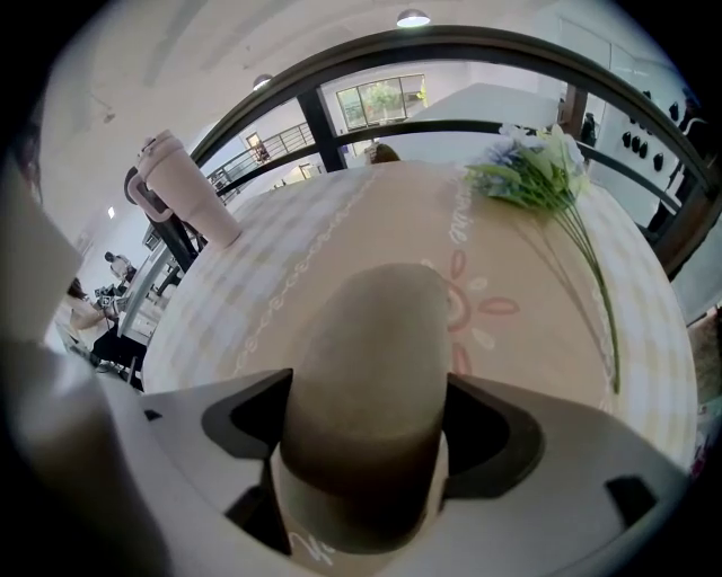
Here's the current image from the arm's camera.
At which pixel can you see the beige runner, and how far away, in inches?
(451, 242), 6 inches
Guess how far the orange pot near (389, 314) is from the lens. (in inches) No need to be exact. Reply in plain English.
This image doesn't seem to have an orange pot in it.
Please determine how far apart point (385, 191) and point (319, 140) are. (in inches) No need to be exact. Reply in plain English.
Somewhere around 13 inches.
